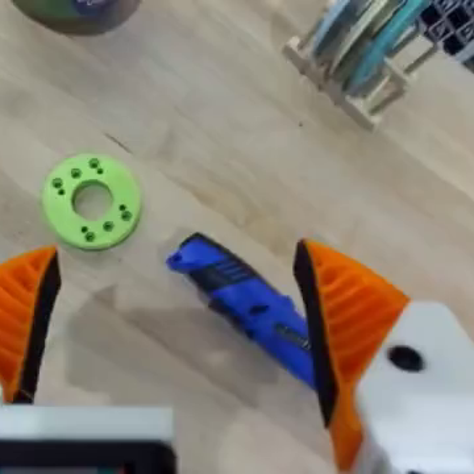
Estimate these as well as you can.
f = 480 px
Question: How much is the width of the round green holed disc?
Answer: Close to 3.4 in.

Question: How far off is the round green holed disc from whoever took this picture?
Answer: 17.3 in, roughly.

